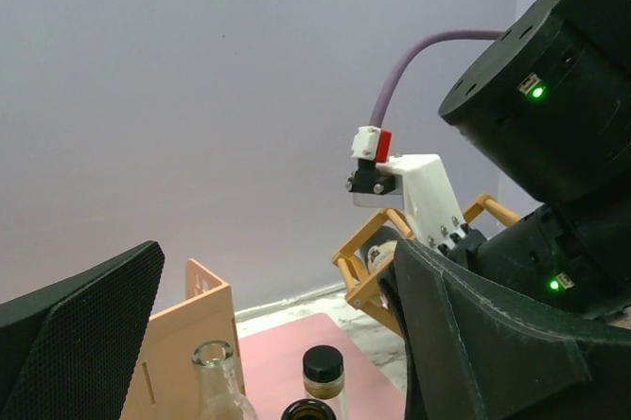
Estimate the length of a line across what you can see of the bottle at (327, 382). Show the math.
Physical size ≈ 2.8 cm
Edges: (303, 385), (344, 381)
Apparent size = √((344 − 303)² + (385 − 381)²) = 41 px
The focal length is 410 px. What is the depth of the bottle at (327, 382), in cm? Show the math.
Depth = focal length × physical size ÷ apparent size = 410 × 2.8 ÷ 41 = 28.0 cm
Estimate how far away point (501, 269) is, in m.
0.20
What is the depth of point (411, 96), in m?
0.80
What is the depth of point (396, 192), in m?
0.24
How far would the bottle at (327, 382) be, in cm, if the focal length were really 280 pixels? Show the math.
Depth = focal length × physical size ÷ apparent size = 280 × 2.8 ÷ 41 = 19.1 cm
